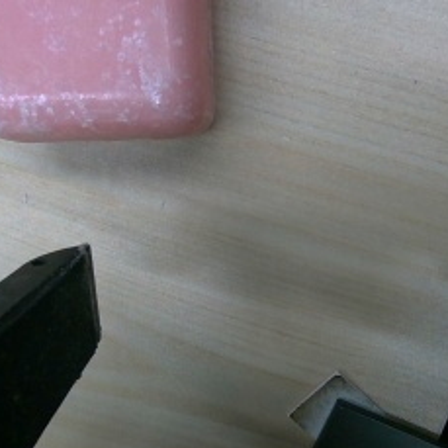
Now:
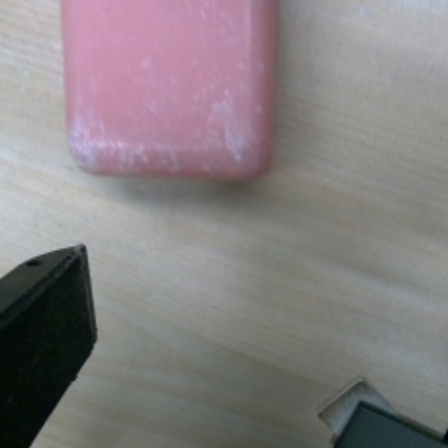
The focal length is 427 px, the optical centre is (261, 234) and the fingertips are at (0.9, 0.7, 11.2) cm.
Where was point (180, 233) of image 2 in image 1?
[122, 210]
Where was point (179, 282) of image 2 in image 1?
[123, 266]
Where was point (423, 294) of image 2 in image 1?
[406, 270]
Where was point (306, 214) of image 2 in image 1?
[262, 180]
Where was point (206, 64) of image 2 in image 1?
out of view
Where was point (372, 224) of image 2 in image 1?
[340, 188]
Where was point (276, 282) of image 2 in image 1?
[233, 262]
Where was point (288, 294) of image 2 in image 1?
[247, 275]
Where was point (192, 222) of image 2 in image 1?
[134, 196]
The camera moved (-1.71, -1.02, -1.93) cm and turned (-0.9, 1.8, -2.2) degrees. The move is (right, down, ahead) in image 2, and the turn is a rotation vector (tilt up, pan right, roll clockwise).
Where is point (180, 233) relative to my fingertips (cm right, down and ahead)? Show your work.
Match in image 1: (122, 210)
Lens distortion: small
Corrected for the turn = (122, 210) rotated by (0.9, -1.8, 2.2) degrees = (108, 197)
Disparity in x = 108 − 180 = -72 px
Pixels from centre = 108 − 261 = -153 px
Depth = (focal length × move right − pixels from centre × move ahead) ÷ disparity = (427 × (-1.71) − (-153) × (-1.93)) ÷ (-72) = (-730.17 − 295.29) ÷ (-72) = -1025.46 ÷ (-72) = 14.2 cm
Right of the camera = (x − centre x) × depth ÷ focal length = (180 − 261) × 14.2 ÷ 427 = -2.7 cm
Down from the camera = (y − centre y) × depth ÷ focal length = (233 − 234) × 14.2 ÷ 427 = 0.0 cm
From the fingertips = (right, down, depth) − fingertips = (-2.7, 0.0, 14.2) − (0.9, 0.7, 11.2) = (-3.6, -0.7, 3.0) cm
If I closed now, would that point be between the fingertips? no
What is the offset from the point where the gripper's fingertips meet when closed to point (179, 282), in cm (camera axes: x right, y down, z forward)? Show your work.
Match in image 1: (123, 266)
Lens distortion: small
Corrected for the turn = (123, 266) rotated by (0.9, -1.8, 2.2) degrees = (107, 254)
Disparity in x = 107 − 179 = -72 px
Pixels from centre = 107 − 261 = -154 px
Depth = (focal length × move right − pixels from centre × move ahead) ÷ disparity = (427 × (-1.71) − (-154) × (-1.93)) ÷ (-72) = (-730.17 − 297.22) ÷ (-72) = -1027.39 ÷ (-72) = 14.3 cm
Right of the camera = (x − centre x) × depth ÷ focal length = (179 − 261) × 14.3 ÷ 427 = -2.7 cm
Down from the camera = (y − centre y) × depth ÷ focal length = (282 − 234) × 14.3 ÷ 427 = 1.6 cm
From the fingertips = (right, down, depth) − fingertips = (-2.7, 1.6, 14.3) − (0.9, 0.7, 11.2) = (-3.6, 0.9, 3.1) cm
If I closed now, would that point be between the fingertips? no
